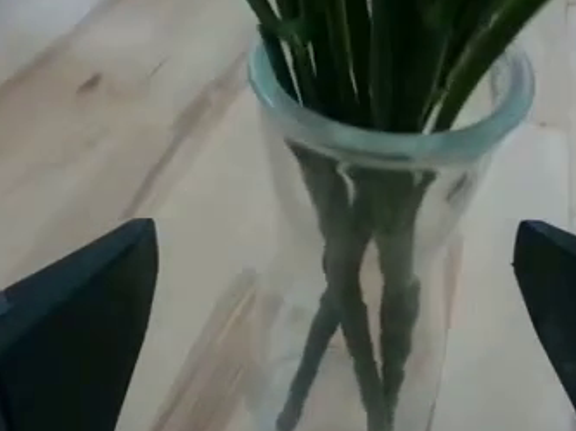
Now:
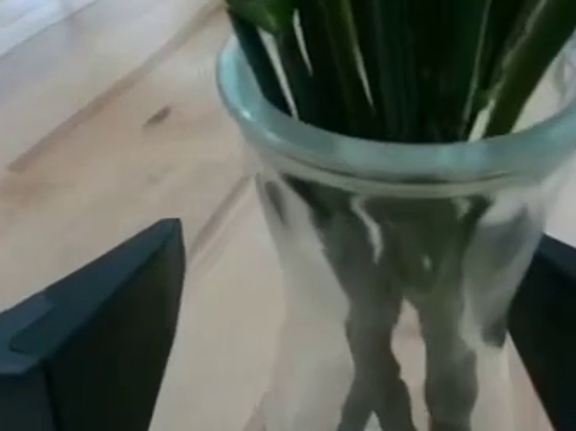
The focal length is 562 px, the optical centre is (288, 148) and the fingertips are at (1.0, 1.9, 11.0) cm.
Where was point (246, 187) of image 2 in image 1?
[178, 148]
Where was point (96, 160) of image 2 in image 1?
[30, 126]
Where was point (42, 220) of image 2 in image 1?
out of view
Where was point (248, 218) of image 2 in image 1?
[188, 175]
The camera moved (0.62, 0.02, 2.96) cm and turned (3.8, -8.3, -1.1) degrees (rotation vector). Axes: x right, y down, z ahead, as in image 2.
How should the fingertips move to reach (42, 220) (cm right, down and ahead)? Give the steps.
Match in image 1: out of view, so can't triangulate
Depth by eye ~ 26.2 cm
Right of the camera = (x - centre x) * depth / focal length = (42 - 288) * 26.2 / 562 = -11.5 cm
Down from the camera = (y - centre y) * depth / focal length = (220 - 148) * 26.2 / 562 = 3.4 cm
From the fingertips = (right, down, depth) - fingertips = (-11.5, 3.4, 26.2) - (1.0, 1.9, 11.0) = (-12.5, 1.5, 15.2) cm
Between the fingers? no
